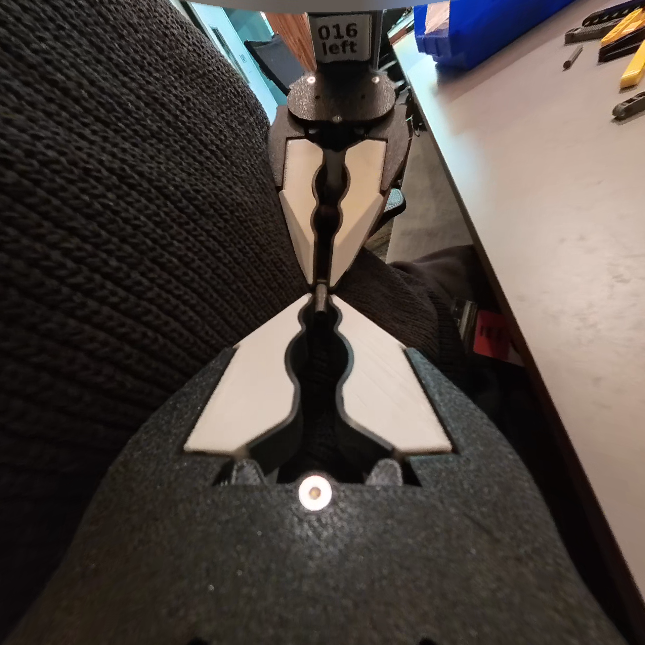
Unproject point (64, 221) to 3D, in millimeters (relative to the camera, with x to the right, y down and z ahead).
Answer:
(-84, -33, 88)

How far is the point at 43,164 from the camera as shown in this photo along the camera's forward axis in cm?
8.7

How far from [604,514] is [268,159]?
221 mm

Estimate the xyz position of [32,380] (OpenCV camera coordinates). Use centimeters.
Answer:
(-8.1, 1.6, 7.6)

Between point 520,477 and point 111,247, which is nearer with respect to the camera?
point 520,477

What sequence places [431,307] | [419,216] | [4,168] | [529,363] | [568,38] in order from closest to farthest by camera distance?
[4,168], [529,363], [431,307], [568,38], [419,216]

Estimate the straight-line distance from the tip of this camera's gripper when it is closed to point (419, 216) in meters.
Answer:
0.933

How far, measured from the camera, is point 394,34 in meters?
1.415

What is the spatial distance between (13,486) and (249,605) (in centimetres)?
7.9

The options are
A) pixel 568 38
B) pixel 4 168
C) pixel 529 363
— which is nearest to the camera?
pixel 4 168

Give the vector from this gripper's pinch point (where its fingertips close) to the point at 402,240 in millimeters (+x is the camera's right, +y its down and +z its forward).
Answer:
(280, -273, 795)

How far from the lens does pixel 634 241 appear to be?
121 mm

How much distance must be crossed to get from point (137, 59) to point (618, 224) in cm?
23.6

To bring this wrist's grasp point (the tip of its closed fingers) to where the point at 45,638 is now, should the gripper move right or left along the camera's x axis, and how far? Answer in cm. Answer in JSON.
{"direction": "left", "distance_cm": 4.0}

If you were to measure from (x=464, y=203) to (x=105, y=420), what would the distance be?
0.801 ft

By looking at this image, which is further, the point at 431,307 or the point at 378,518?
the point at 431,307

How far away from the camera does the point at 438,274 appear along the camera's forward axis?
13.24 inches

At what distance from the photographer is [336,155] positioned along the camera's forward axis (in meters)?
0.196

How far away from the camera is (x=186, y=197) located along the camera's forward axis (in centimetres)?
12.5

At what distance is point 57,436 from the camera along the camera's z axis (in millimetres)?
79

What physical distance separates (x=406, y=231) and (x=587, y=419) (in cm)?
94.7

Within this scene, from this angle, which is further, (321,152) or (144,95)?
(321,152)

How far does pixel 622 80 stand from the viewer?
0.599 ft

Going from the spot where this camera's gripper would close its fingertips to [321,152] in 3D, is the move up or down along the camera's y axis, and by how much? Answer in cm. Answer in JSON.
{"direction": "up", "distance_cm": 9.4}

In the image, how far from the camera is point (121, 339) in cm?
9.4

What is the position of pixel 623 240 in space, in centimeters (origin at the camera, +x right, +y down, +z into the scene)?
(13.8, -3.8, 12.4)

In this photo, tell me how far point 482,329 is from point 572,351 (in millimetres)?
185
